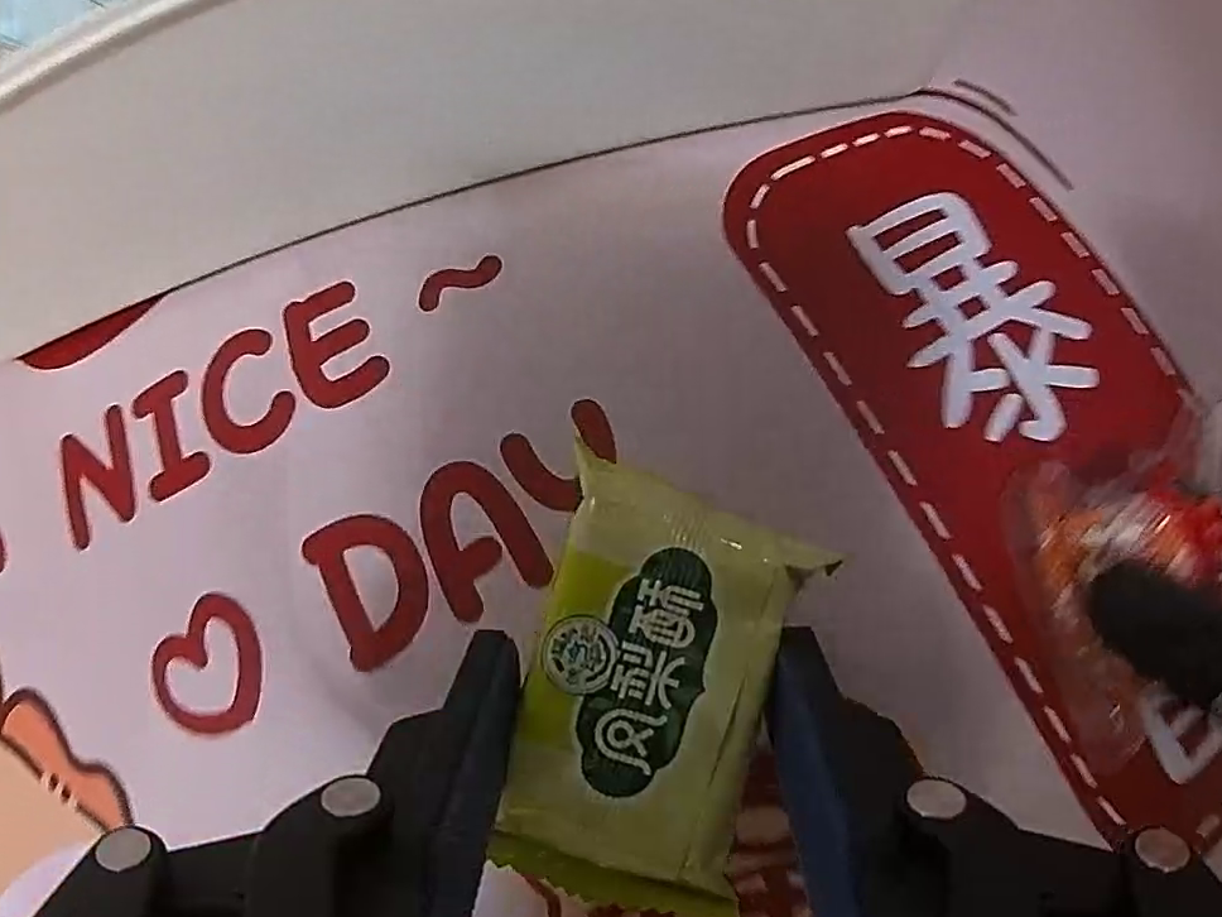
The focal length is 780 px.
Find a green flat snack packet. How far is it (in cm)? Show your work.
Pixel: (654, 702)
Edges: (529, 659), (761, 725)
Apparent size = √((761 − 529)² + (725 − 659)²) = 241 px
Physical size ≈ 3.6 cm
Distance = focal length × physical size ÷ apparent size = 780 × 3.6 ÷ 241 = 11.7 cm
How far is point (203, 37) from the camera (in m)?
0.11
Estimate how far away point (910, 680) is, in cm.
14.7
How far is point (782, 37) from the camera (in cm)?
15.9
